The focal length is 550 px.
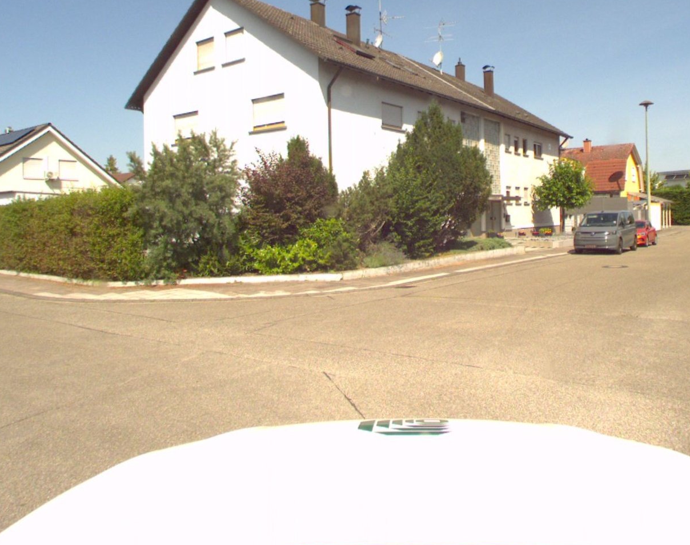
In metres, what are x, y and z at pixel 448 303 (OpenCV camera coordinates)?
(1.91, 0.53, 10.00)

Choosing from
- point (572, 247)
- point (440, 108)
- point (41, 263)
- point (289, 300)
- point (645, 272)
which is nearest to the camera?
point (289, 300)

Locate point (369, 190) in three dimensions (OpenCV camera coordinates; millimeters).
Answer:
(751, -2326, 15632)

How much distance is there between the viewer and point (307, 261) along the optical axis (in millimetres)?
14835

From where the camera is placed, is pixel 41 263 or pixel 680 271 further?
pixel 41 263

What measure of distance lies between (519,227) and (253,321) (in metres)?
24.3

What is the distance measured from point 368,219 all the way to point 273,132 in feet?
18.6

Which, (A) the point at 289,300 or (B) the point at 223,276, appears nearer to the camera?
(A) the point at 289,300

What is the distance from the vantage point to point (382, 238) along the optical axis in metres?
17.7

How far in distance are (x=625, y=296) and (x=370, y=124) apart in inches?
464

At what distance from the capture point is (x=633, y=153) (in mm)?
52421

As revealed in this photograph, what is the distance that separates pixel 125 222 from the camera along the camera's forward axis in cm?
1345

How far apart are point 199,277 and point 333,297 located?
177 inches

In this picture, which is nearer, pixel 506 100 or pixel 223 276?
pixel 223 276

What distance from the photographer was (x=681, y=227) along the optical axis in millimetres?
53693

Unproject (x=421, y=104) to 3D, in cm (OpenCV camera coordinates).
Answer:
(323, -684, 2211)

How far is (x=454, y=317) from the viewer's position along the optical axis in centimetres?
846

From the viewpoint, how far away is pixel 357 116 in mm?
18946

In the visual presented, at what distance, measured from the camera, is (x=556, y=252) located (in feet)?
78.9

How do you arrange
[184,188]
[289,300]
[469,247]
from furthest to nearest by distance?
[469,247] → [184,188] → [289,300]

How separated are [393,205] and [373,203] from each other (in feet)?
2.25

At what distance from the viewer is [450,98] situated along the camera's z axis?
2238 cm

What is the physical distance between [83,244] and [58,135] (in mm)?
26408
